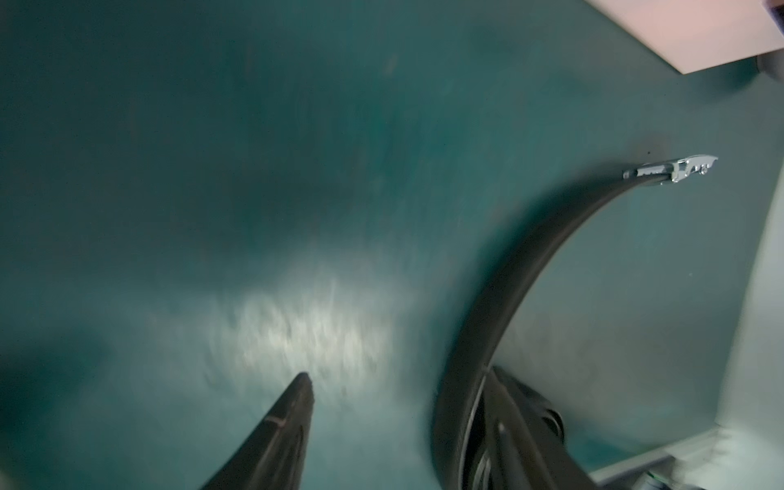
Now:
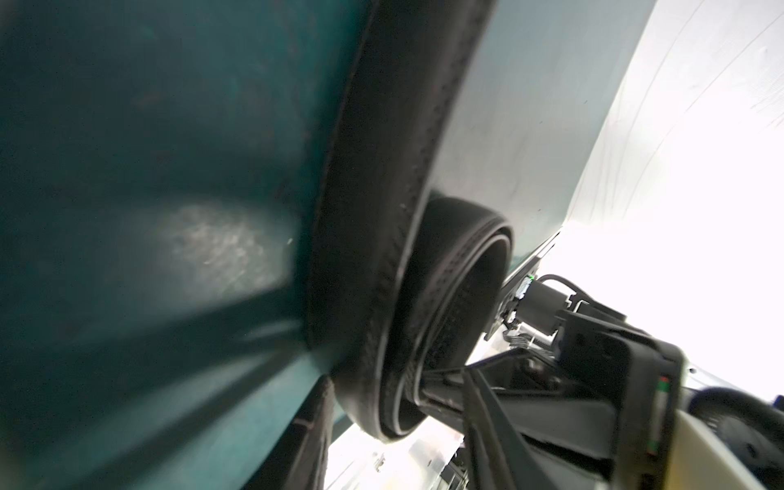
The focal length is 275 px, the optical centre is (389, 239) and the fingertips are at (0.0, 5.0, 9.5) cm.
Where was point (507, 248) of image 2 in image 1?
[557, 427]
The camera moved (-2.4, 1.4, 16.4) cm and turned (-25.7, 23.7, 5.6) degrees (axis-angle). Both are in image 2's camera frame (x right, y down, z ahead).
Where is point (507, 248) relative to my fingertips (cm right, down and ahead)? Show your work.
Match in image 1: (557, 427)
Lens distortion: small
Corrected for the turn = (557, 427) rotated by (25.7, -23.7, -5.6) degrees = (420, 260)
Shift in x = 420 − 507 = -87 px
Pixels from centre = 420 − 389 = 31 px
Depth = (focal length × move right − pixels from centre × move ahead) / shift = (275 × (-2.4) − 31 × 16.4) / (-87) = (-660 − 508.4) / (-87) = -1168.4 / (-87) = 13.4 cm
Right of the camera = (x − centre x) × depth / focal length = (507 − 389) × 13.4 / 275 = 5.7 cm
Down from the camera = (y − centre y) × depth / focal length = (248 − 239) × 13.4 / 275 = 0.4 cm
Offset = (right, down, depth) − fingertips = (5.7, 0.4, 13.4) − (0.0, 5.0, 9.5) = (5.7, -4.6, 3.9) cm
Would closing now pinch that exact spot? no
